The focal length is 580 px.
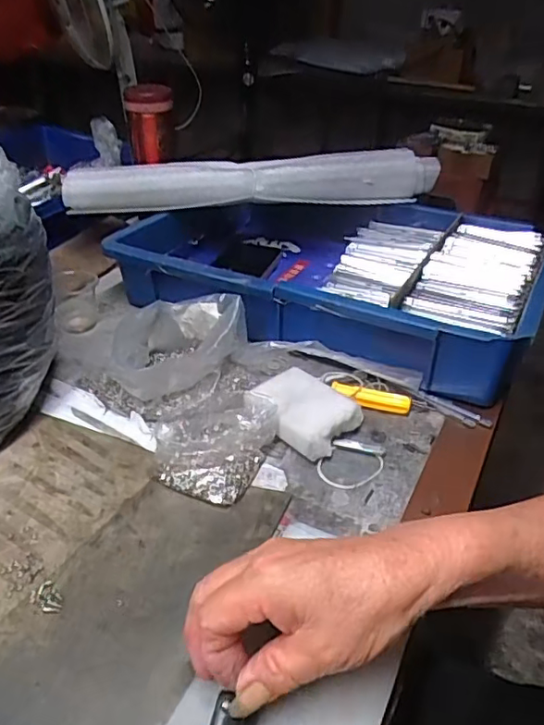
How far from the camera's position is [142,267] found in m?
0.585

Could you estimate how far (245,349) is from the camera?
515 millimetres

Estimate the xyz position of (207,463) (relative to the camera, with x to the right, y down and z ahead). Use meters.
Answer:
(-0.047, 0.074, 0.423)

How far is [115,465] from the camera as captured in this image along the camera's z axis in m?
0.435

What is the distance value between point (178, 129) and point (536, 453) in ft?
5.386

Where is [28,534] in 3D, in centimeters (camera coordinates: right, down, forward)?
(-16.2, 11.4, 38.4)

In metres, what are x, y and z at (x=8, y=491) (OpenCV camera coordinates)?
(-0.189, 0.092, 0.413)

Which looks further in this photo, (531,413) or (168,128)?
(168,128)

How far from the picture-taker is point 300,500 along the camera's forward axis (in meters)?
0.412

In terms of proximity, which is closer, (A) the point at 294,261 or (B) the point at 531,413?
(A) the point at 294,261

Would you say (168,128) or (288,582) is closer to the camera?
(288,582)

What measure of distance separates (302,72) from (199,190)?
1497mm

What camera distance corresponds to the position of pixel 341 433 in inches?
18.29

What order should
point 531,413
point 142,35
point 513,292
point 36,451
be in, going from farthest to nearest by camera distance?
point 142,35 > point 531,413 > point 513,292 > point 36,451

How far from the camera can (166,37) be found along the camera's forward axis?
6.468 ft

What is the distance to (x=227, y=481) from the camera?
16.24 inches

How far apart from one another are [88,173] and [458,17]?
1630 mm

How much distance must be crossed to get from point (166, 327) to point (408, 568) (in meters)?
0.353

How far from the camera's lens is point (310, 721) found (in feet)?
0.922

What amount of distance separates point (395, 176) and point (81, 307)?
15.04 inches

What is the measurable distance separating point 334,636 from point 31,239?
31.5cm

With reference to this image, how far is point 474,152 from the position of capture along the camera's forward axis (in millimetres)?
1568

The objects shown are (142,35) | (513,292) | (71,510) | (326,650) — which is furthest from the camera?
(142,35)
